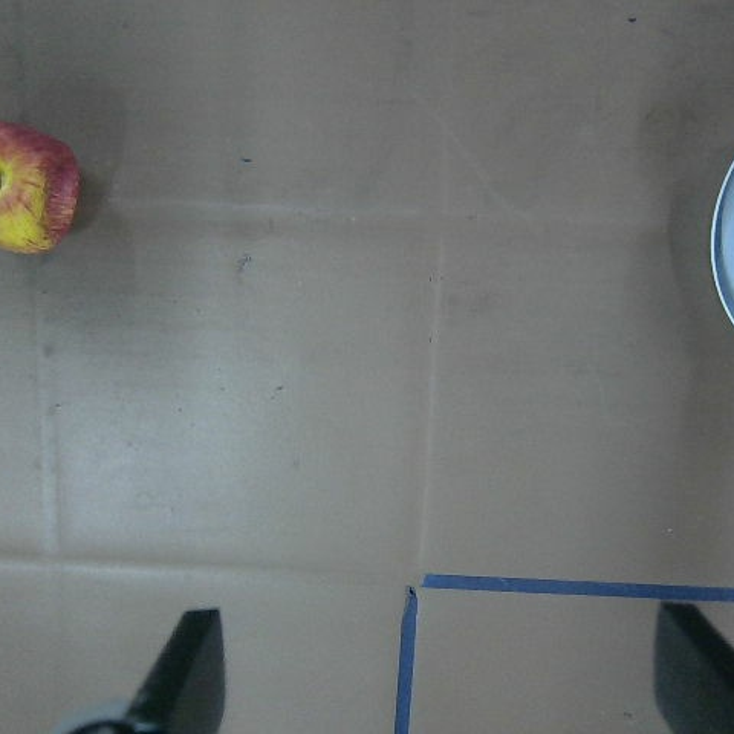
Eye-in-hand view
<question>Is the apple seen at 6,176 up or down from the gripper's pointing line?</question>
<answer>Up.</answer>
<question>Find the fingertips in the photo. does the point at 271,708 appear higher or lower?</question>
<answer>Lower.</answer>
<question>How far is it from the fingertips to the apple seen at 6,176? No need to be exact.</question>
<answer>34 cm.</answer>
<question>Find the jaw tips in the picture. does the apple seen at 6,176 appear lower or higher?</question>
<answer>Higher.</answer>
